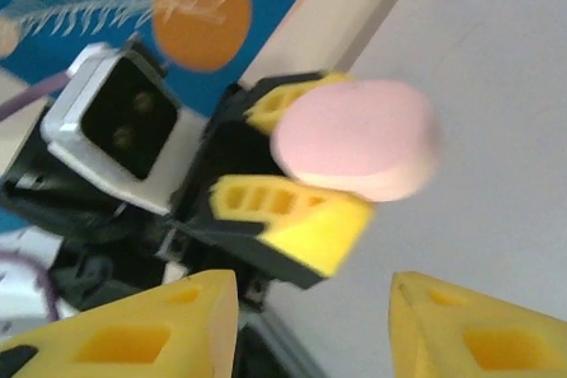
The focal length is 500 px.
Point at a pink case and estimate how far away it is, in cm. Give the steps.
Position in the image: (360, 139)
Edges: (270, 137), (440, 143)
Apparent size = sqrt((440 - 270)**2 + (143 - 137)**2) = 170 px
Real size ~ 6.2 cm
Depth = focal length * real size / apparent size = 500 * 6.2 / 170 = 18.2 cm
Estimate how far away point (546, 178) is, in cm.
49.7
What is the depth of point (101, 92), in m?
0.187
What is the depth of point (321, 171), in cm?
17.1
